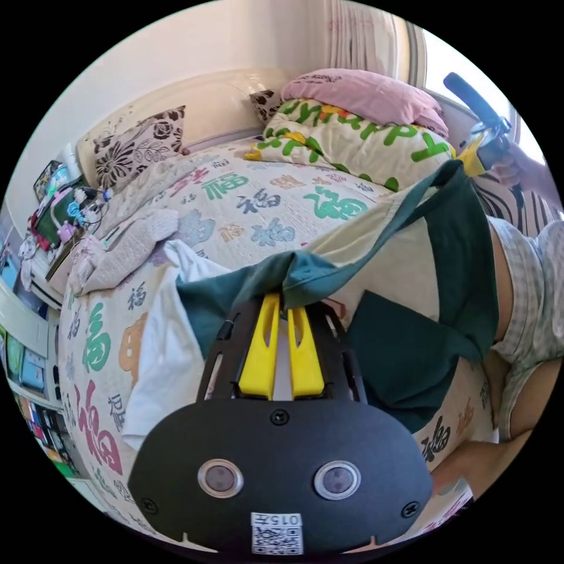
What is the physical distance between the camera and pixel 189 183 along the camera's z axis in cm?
54.6

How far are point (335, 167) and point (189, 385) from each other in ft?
2.699

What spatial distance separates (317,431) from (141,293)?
427 millimetres

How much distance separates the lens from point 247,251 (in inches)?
12.94

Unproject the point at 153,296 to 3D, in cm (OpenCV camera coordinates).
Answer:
(-28.7, 2.1, 29.0)

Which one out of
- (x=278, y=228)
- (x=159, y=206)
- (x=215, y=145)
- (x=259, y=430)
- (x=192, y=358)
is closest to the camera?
(x=259, y=430)

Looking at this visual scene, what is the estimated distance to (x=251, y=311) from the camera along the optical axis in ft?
0.323

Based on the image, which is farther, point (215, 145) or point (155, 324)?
point (215, 145)

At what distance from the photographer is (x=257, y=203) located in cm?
42.0

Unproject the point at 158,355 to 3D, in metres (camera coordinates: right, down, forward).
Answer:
(-0.219, 0.119, 0.221)

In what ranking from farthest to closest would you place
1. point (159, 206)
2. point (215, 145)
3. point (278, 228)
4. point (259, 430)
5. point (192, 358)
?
point (215, 145) > point (159, 206) > point (278, 228) > point (192, 358) > point (259, 430)

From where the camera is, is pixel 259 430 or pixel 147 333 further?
pixel 147 333

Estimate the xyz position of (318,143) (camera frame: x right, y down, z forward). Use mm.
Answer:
(146, -625, 545)

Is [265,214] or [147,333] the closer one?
[147,333]

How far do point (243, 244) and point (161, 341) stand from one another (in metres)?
0.251

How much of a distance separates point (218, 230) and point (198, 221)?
0.301 feet

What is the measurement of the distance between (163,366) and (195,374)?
0.224 feet

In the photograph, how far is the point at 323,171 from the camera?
544 mm

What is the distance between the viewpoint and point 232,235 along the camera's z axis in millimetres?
358

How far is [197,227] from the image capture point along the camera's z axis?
1.266 ft

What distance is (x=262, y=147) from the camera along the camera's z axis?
22.99 inches

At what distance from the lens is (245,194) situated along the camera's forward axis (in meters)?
0.450

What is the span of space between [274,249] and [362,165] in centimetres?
55.0
